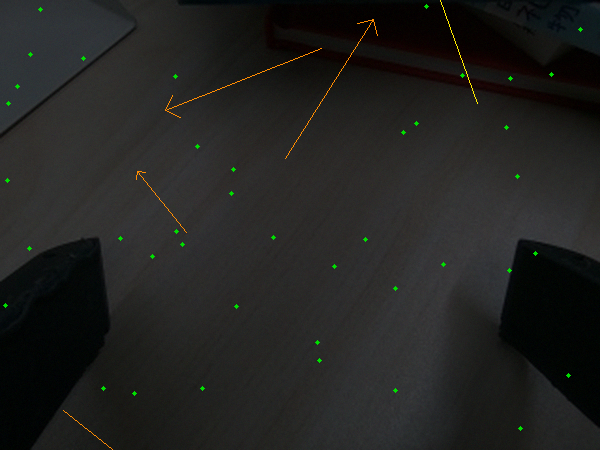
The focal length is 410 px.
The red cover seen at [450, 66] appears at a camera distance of 12.9 cm.
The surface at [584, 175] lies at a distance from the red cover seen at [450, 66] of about 4.9 cm.
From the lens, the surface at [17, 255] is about 9.8 cm away.
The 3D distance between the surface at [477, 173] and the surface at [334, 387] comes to 7.2 cm.
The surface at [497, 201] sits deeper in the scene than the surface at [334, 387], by 2.5 cm.
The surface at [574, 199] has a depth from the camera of 11.7 cm.
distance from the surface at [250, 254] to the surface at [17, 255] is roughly 6.0 cm
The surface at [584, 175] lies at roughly 12.1 cm from the camera.
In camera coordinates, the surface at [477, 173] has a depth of 11.9 cm.
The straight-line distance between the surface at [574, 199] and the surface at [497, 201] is 2.2 cm.
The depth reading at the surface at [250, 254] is 10.3 cm.
